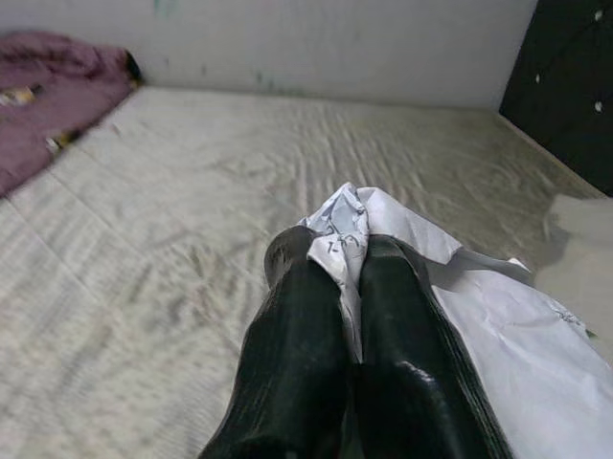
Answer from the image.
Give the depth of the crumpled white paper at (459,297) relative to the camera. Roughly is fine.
~11 centimetres
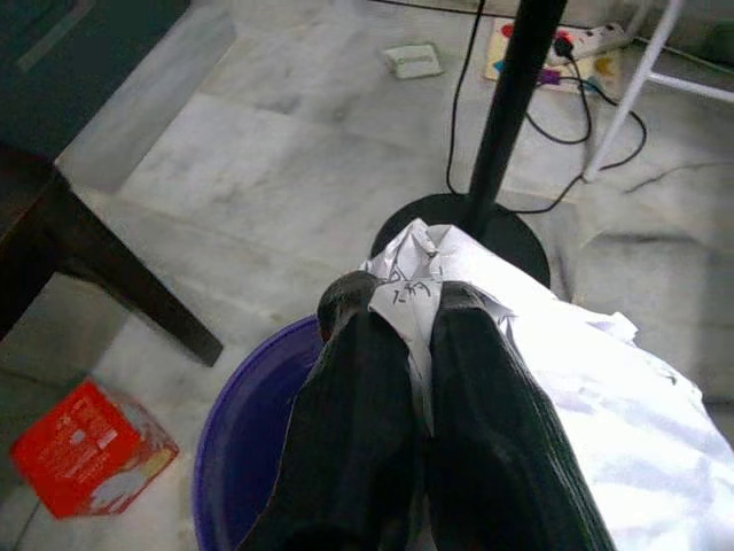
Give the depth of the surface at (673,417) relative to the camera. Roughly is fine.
~9 centimetres
